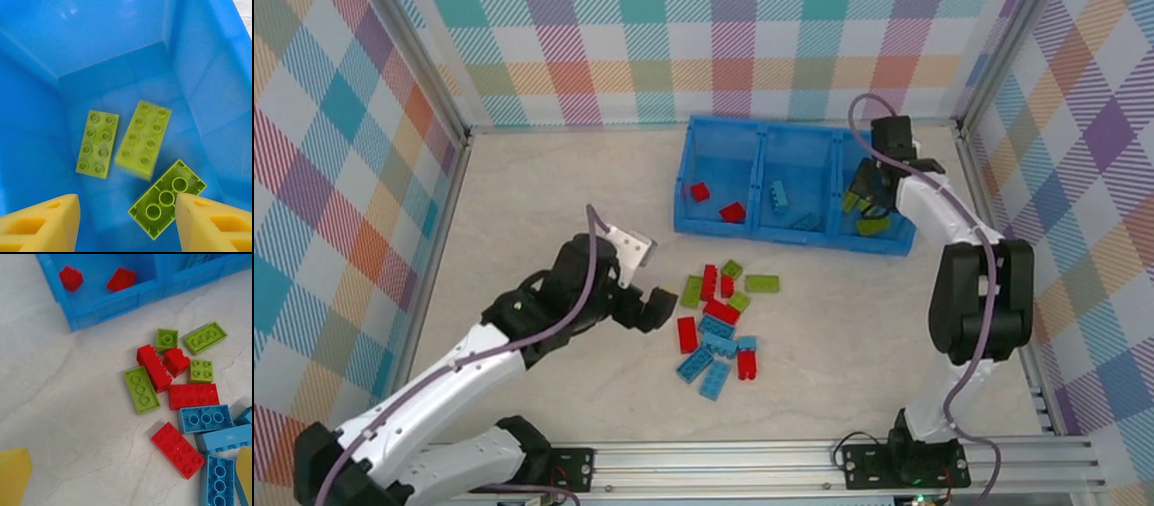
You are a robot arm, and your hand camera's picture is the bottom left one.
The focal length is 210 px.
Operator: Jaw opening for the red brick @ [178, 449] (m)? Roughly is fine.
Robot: It's about 0.03 m across.
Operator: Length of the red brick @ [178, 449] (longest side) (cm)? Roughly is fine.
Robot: close to 6 cm
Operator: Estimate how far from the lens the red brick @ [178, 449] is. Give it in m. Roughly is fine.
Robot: Close to 0.25 m.
